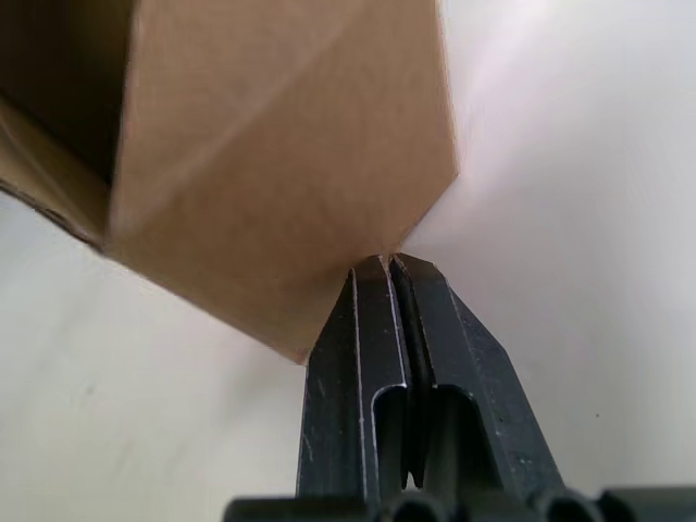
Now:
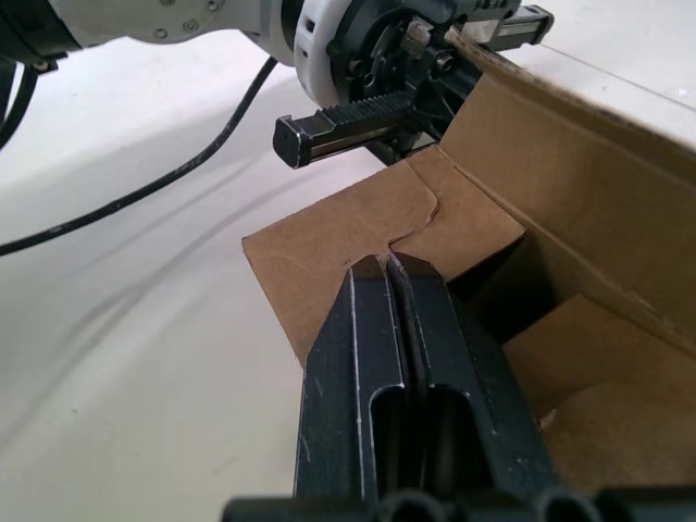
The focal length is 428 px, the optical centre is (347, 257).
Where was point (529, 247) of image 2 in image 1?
moved
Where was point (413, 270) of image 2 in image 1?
on the gripper
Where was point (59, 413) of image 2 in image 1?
out of view
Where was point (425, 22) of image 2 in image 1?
out of view
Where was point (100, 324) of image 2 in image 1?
out of view
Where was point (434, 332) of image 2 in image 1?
on the gripper
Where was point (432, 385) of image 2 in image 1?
on the gripper
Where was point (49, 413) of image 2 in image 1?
out of view
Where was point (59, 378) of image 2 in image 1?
out of view
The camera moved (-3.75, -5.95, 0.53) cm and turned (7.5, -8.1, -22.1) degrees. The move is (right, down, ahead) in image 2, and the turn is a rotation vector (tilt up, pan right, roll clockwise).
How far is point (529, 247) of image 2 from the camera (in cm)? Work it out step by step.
In image 1: it moved, so can't triangulate
Depth ≈ 10.8 cm
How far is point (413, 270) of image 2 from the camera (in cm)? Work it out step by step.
In image 1: it moves with the camera, so can't triangulate
Depth ≈ 9.0 cm
